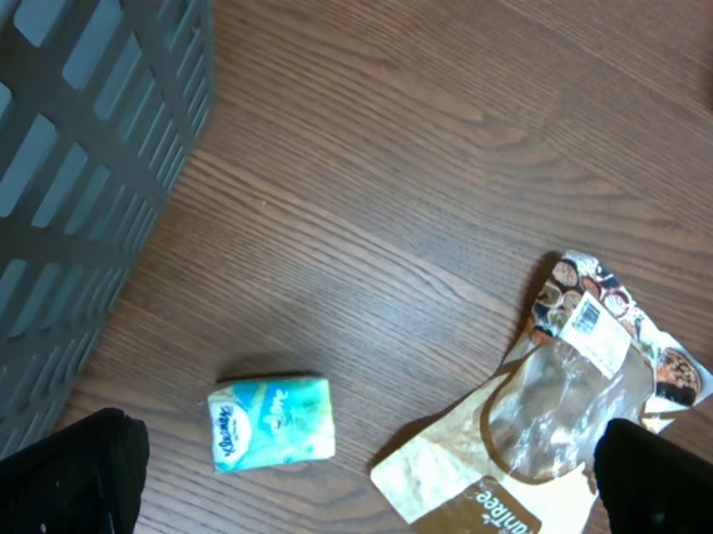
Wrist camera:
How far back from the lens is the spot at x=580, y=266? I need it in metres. Estimated at 0.353m.
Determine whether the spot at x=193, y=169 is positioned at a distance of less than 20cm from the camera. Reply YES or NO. NO
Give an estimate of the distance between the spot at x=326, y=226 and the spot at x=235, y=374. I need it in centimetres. Best guess: 11.9cm.
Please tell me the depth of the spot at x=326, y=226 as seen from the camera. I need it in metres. Estimated at 0.342m.
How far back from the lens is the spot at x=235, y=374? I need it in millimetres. Roughly 326mm from the viewpoint.
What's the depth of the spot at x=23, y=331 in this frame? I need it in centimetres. Approximately 17.9cm.
